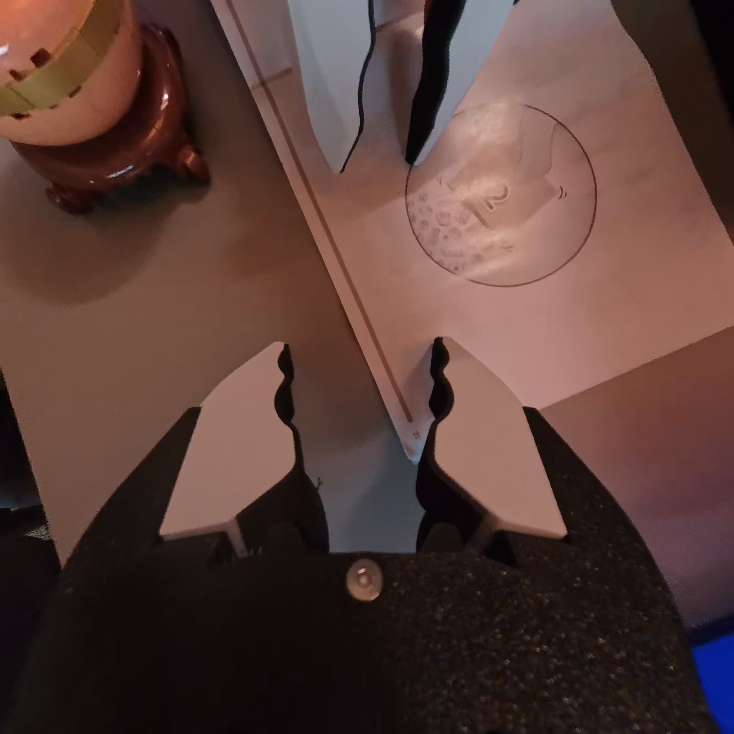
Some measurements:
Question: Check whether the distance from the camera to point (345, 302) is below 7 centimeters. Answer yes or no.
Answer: No

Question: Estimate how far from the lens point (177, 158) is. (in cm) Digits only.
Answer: 13.7

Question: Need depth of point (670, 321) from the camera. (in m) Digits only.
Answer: 0.142

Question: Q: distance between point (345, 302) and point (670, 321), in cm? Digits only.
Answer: 15.1

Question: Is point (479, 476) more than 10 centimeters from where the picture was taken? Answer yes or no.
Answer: No

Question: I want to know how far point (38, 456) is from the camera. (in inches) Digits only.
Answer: 5.8

